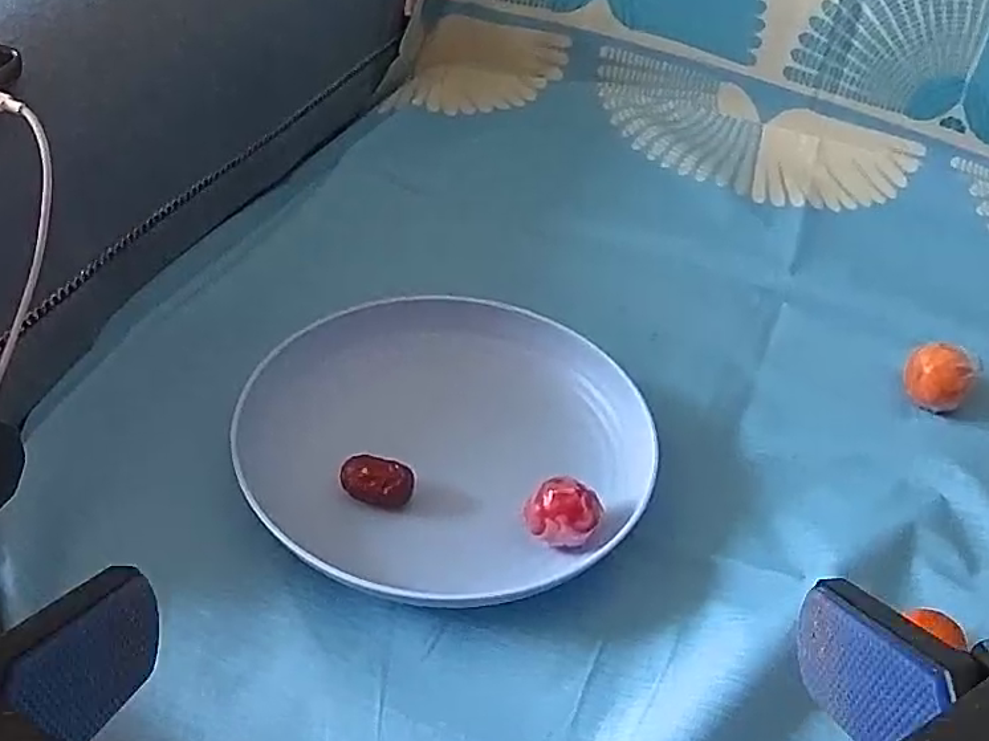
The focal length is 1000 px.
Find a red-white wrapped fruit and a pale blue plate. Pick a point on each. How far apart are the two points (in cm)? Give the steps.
Red-white wrapped fruit: pixel (562, 512), depth ≈ 41.0 cm
Pale blue plate: pixel (357, 377), depth ≈ 49.3 cm
Difference across the image ≈ 11.0 cm
Depth difference = 49.3 − 41.0 = 8.3 cm
Total distance = √(difference across the image² + depth difference²) = √(11.0² + 8.3²) = 13.8 cm
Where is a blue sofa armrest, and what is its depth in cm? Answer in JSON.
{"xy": [171, 19], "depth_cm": 54.5}
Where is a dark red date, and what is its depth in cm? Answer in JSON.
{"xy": [377, 479], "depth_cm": 43.0}
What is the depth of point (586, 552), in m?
0.41
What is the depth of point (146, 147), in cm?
52.3
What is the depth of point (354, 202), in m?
0.62
